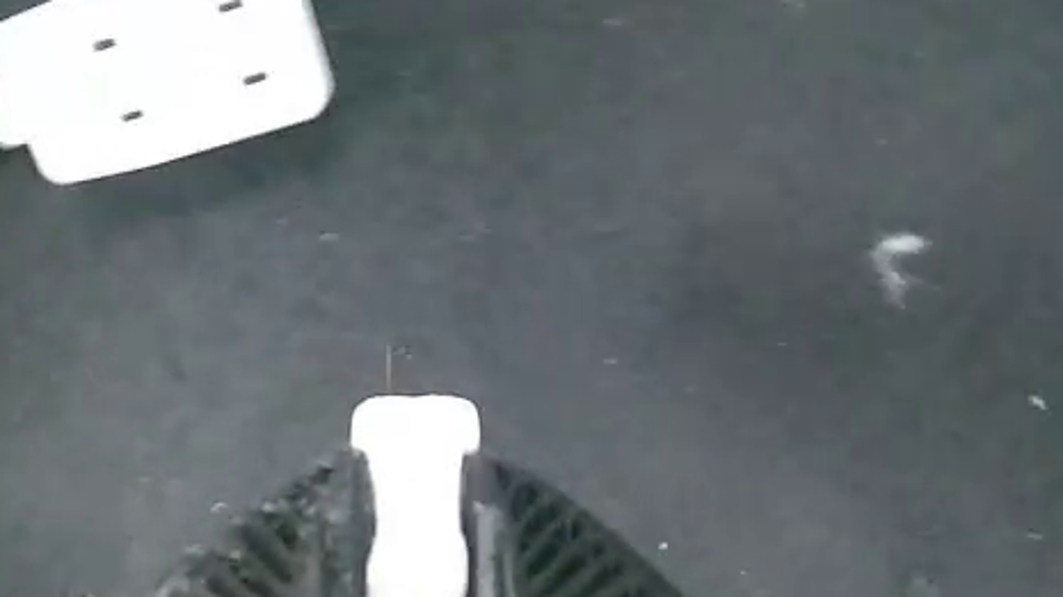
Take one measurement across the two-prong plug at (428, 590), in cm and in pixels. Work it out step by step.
Actual size ≈ 1.2 cm
Endpoints: (366, 590), (467, 590)
Apparent size = 467 - 366 = 101 px
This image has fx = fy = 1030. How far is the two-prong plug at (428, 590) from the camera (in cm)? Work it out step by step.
Depth = focal length * actual size / apparent size = 1030 * 1.2 / 101 = 12.2 cm
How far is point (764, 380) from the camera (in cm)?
21.1
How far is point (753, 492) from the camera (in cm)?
22.0
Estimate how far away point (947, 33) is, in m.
0.19
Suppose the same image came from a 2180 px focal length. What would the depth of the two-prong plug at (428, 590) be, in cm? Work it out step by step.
Depth = focal length * actual size / apparent size = 2180 * 1.2 / 101 = 25.9 cm
